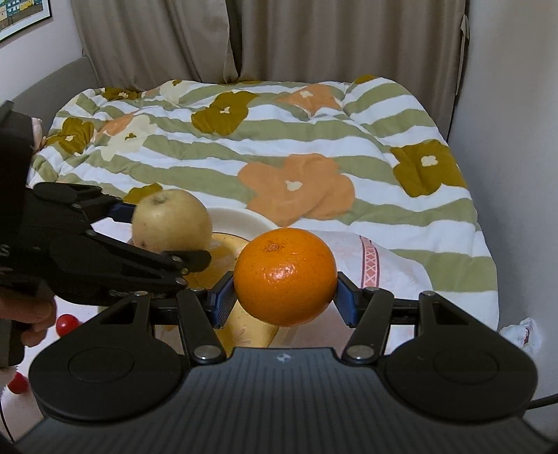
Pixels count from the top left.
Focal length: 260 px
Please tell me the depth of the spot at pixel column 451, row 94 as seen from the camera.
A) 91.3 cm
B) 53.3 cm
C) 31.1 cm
A)
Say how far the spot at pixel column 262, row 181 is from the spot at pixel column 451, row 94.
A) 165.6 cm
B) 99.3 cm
B)
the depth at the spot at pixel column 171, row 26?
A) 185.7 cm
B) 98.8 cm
B)
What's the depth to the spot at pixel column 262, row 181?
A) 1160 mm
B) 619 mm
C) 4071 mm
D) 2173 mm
B)
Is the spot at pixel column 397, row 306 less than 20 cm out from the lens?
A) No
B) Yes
B)
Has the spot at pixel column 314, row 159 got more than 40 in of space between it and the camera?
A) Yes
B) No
B)
